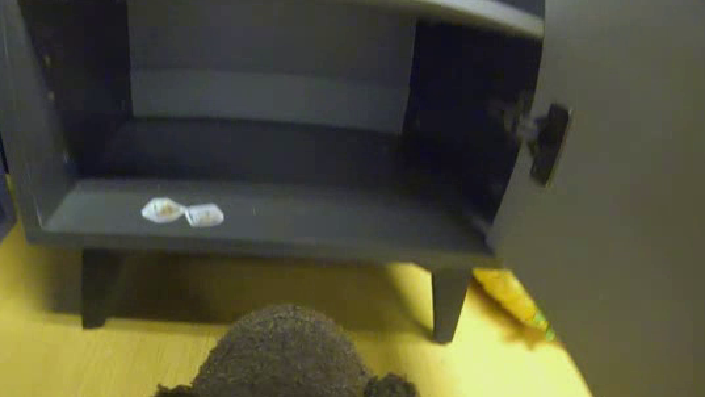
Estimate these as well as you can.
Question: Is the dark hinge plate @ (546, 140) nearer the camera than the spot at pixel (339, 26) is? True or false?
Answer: true

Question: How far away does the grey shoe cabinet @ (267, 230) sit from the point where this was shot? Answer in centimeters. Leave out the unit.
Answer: 27.2

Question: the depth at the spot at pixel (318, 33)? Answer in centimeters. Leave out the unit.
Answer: 48.3

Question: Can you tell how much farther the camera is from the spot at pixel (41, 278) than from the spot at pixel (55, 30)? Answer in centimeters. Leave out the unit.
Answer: 9.4

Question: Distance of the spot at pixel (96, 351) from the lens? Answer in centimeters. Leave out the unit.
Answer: 27.0

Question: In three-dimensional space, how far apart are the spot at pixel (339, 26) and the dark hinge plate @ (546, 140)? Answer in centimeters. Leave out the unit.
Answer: 32.0

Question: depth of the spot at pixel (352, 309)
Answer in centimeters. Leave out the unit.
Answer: 38.7

